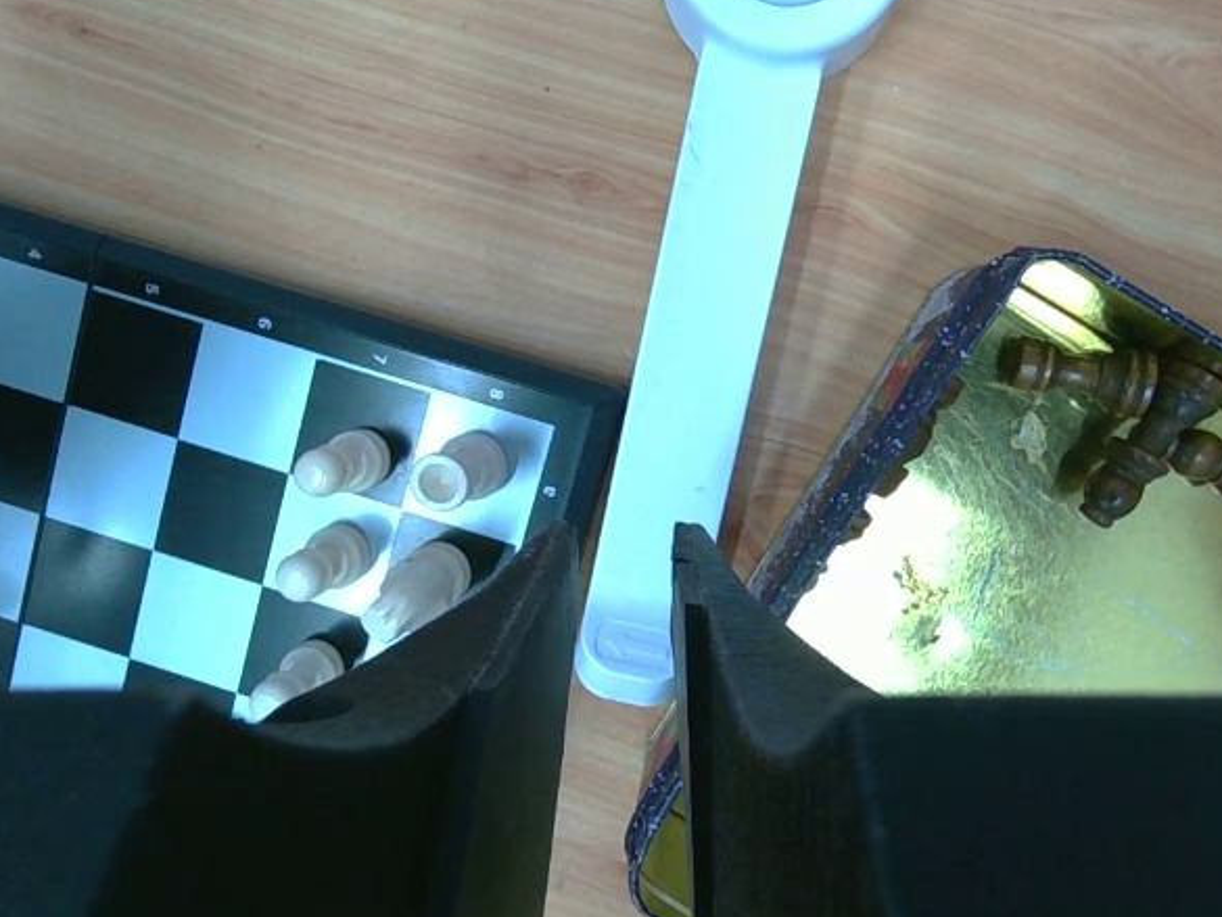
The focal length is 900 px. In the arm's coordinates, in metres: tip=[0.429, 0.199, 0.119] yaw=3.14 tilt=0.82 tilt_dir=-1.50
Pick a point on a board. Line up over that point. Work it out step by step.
Board: at (59, 393)
Where the gripper would land: (656, 494)
Offset right in the picture: about -0.160 m
Offset up in the picture: about 0.024 m
Picture right, in the arm's axes = (cos(yaw), sin(yaw)) = (cos(3.14), sin(3.14)) = (-1.000, 0.002)
Picture up, in the arm's axes = (-sin(yaw), cos(yaw)) = (-0.002, -1.000)
Move = offset right * picture right + offset up * picture up = -0.160 * (-1.000, 0.002) + 0.024 * (-0.002, -1.000) = (0.160, -0.024) m
New position = tip + move = (0.429, 0.199) + (0.160, -0.024) = (0.589, 0.175) m
Distance to move = sqrt(0.160^2 + (-0.024)^2) = 0.162 m
Lined up already (within 0.02 m)? 0.162 >= 0.02, so no
